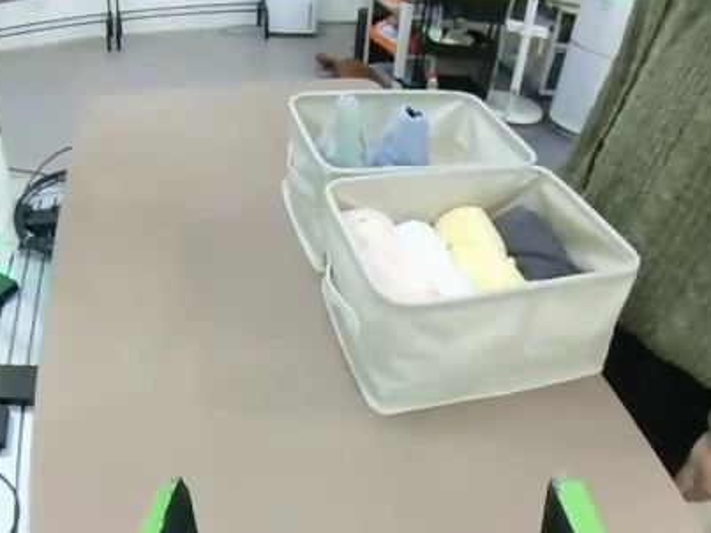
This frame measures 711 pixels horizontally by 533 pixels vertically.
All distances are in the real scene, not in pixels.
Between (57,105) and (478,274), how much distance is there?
10.249 ft

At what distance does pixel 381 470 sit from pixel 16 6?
14.312ft

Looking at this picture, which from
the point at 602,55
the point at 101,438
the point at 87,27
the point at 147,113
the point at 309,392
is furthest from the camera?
the point at 87,27

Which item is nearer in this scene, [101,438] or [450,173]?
[101,438]

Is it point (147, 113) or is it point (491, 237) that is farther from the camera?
point (147, 113)

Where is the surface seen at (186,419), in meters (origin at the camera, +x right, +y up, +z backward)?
(-0.161, -0.142, -0.579)

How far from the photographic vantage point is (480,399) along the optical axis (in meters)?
0.630

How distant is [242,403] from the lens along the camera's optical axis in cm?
60.2

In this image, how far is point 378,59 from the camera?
12.631 ft

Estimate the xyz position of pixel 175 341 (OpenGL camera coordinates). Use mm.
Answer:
(-192, -78, -661)

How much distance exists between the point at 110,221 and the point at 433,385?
1.637 ft

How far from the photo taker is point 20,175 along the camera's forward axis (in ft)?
3.827

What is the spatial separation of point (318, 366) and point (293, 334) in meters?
0.052

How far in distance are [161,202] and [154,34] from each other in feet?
12.206

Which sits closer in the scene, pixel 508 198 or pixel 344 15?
pixel 508 198

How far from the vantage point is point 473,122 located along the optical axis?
0.912 metres

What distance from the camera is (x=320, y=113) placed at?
872 millimetres

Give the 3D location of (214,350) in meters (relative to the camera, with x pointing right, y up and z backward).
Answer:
(-0.147, -0.086, -0.653)

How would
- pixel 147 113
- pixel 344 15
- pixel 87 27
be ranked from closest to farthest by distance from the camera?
pixel 147 113 < pixel 87 27 < pixel 344 15

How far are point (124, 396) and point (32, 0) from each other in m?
4.157

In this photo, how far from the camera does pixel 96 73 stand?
3.487 metres

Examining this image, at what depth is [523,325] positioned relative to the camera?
22.83 inches

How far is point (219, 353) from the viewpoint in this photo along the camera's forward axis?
651 millimetres
